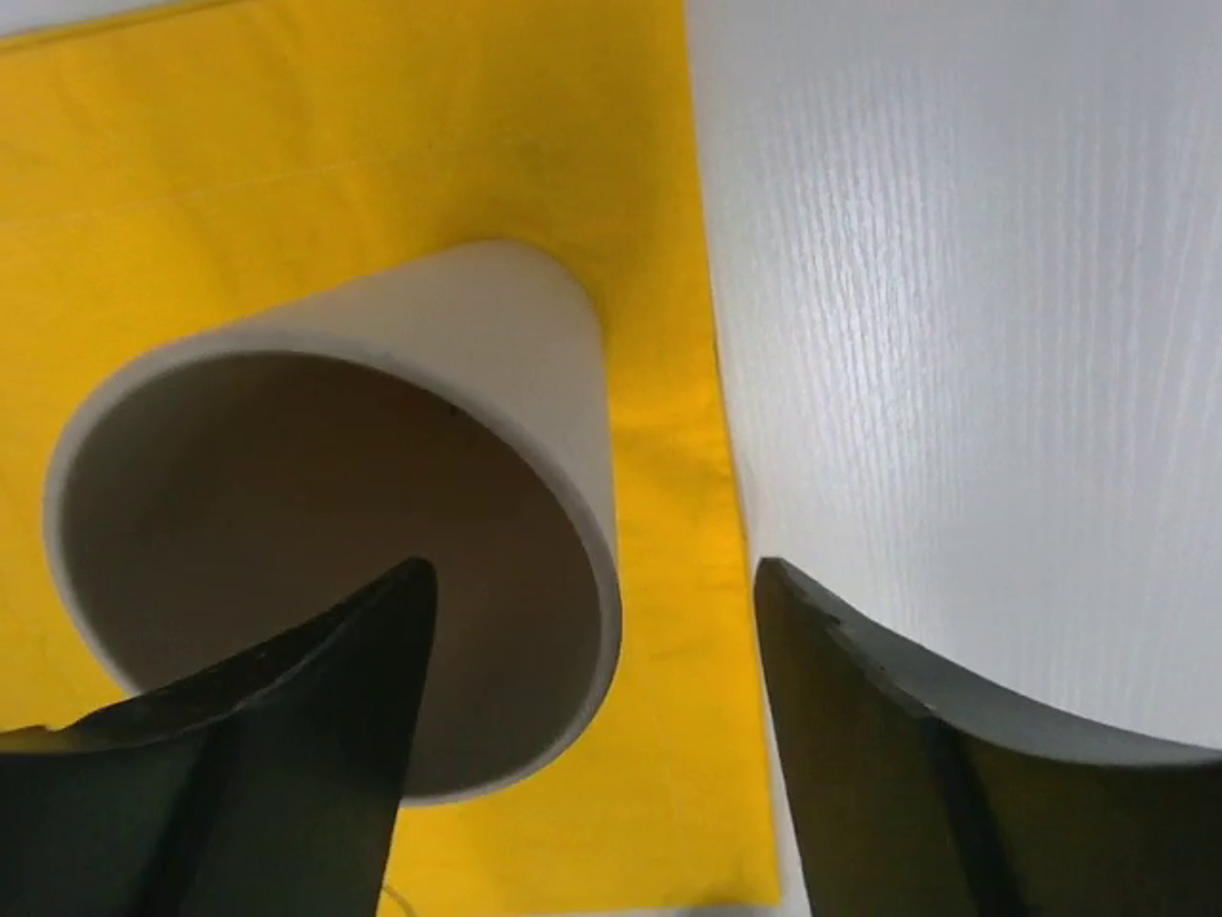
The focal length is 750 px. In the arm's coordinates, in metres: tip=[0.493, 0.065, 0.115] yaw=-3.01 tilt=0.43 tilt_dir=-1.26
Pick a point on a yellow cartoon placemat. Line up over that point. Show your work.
Yellow cartoon placemat: pixel (210, 163)
Where the gripper would land: (592, 566)
Gap right in the picture ≈ -0.114 m
Gap up in the picture ≈ 0.068 m
Picture right, in the arm's axes = (cos(yaw), sin(yaw)) = (cos(-3.01), sin(-3.01)) = (-0.991, -0.131)
Picture up, in the arm's axes = (-sin(yaw), cos(yaw)) = (0.131, -0.991)
Move = gap right * picture right + gap up * picture up = -0.114 * (-0.991, -0.131) + 0.068 * (0.131, -0.991) = (0.122, -0.052) m
Target = tip + move = (0.493, 0.065) + (0.122, -0.052) = (0.615, 0.013) m
Length of the move = sqrt(0.122^2 + (-0.052)^2) = 0.133 m
Lined up to begin with (within 0.02 m)? 0.133 >= 0.02, so no
